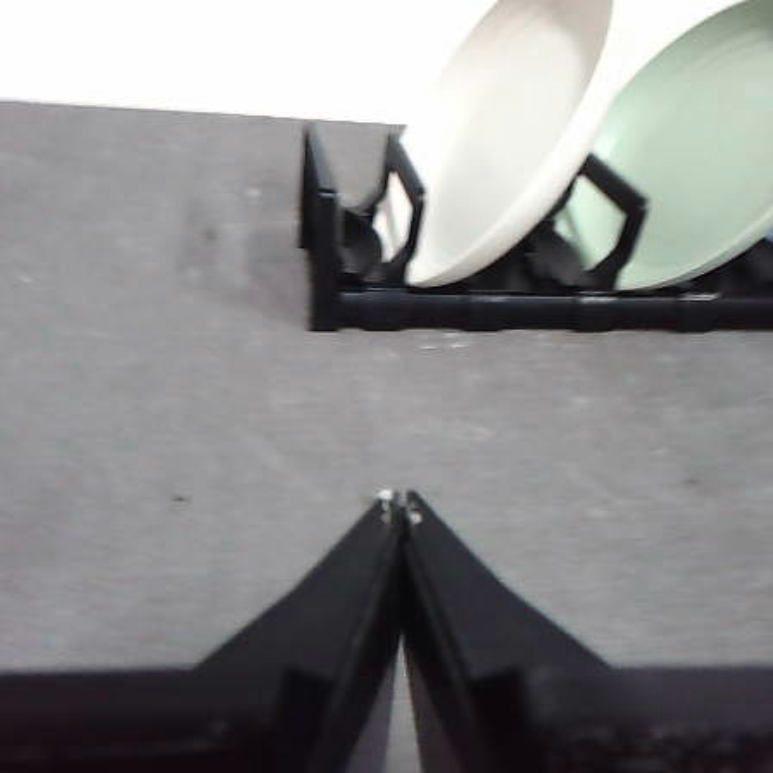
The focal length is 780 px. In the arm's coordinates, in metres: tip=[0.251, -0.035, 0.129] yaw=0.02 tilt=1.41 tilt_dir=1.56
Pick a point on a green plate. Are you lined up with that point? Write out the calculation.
Green plate: pixel (725, 130)
Going straight down, the gripper lands: below the picture
Error right in the picture ≈ 0.202 m
Error up in the picture ≈ 0.383 m
Picture right, in the arm's axes = (cos(yaw), sin(yaw)) = (cos(0.02), sin(0.02)) = (1.000, 0.020)
Picture up, in the arm's axes = (-sin(yaw), cos(yaw)) = (-0.020, 1.000)
Move = error right × picture right + error up × picture up = 0.202 × (1.000, 0.020) + 0.383 × (-0.020, 1.000) = (0.194, 0.387) m
New position = tip + move = (0.251, -0.035) + (0.194, 0.387) = (0.445, 0.352) m
Distance to move = √(0.194² + 0.387²) = 0.433 m
Lined up (within 0.02 m)? 0.433 ≥ 0.02, so no
